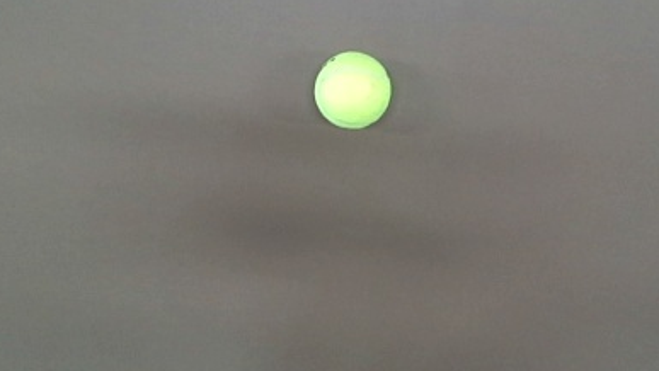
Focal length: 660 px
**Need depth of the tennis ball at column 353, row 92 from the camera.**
55.2 cm.

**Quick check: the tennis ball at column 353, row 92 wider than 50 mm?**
Yes.

